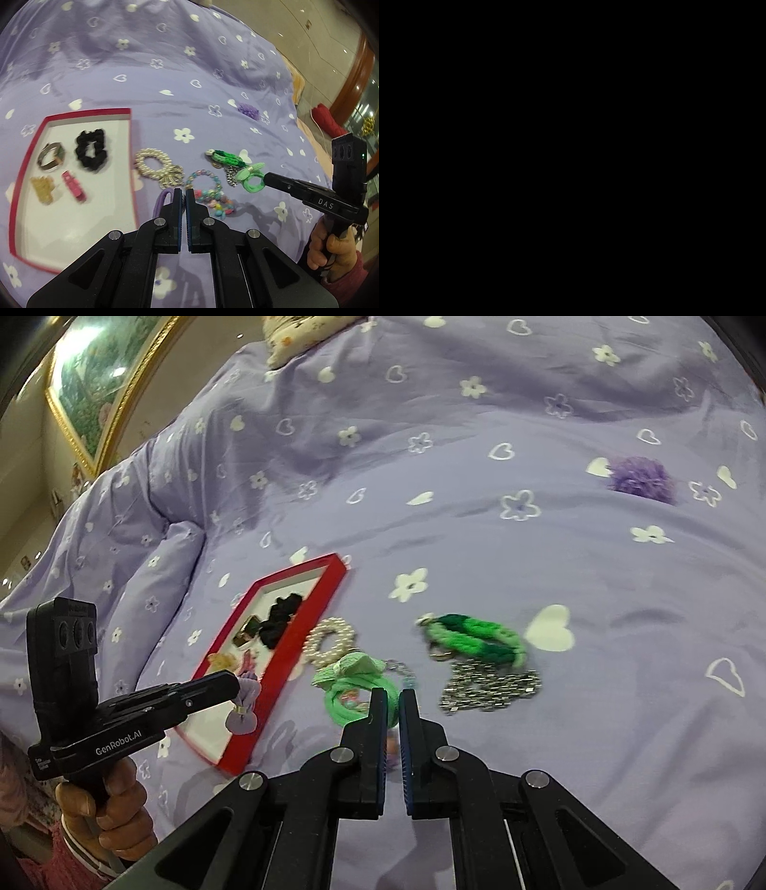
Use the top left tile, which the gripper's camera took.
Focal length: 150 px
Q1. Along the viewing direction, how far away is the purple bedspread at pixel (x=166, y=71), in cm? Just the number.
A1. 41.8

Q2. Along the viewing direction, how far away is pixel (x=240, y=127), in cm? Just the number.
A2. 37.7

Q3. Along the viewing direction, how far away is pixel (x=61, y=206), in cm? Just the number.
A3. 14.6

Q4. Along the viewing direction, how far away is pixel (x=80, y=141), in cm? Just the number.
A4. 20.5

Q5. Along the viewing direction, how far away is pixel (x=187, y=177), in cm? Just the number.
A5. 23.7

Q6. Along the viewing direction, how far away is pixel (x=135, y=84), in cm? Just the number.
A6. 34.7

